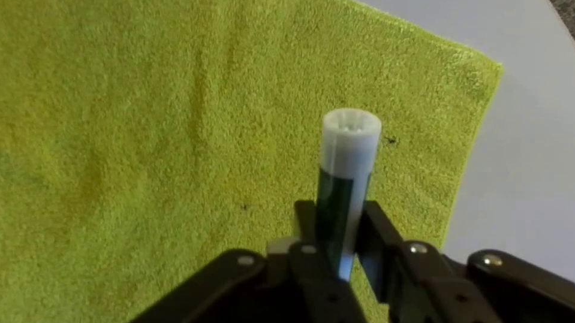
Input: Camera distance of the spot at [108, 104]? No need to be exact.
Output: Roughly 276 millimeters.
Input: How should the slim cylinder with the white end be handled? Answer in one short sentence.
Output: Hold it by its sides with light, steady pressure so it doesn't slip or tilt.
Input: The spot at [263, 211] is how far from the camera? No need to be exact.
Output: Roughly 291 millimeters.
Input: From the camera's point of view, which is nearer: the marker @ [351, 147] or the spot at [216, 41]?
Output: The marker @ [351, 147].
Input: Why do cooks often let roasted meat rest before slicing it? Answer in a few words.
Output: So it keeps more juice.
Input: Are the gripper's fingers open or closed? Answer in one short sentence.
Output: The fingers look closed around a slim object with a white end.
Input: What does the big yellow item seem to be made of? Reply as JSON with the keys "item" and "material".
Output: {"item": "yellow cloth", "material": "soft, fuzzy fabric"}
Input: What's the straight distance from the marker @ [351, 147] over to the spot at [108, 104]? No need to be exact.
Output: Roughly 193 millimeters.
